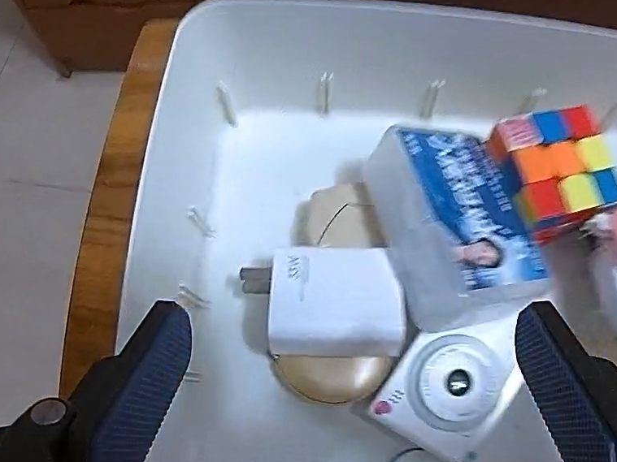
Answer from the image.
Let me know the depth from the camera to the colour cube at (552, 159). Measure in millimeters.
215 millimeters.
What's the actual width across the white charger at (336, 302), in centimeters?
5.3 centimeters.
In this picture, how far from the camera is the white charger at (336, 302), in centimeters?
19.4 centimeters.
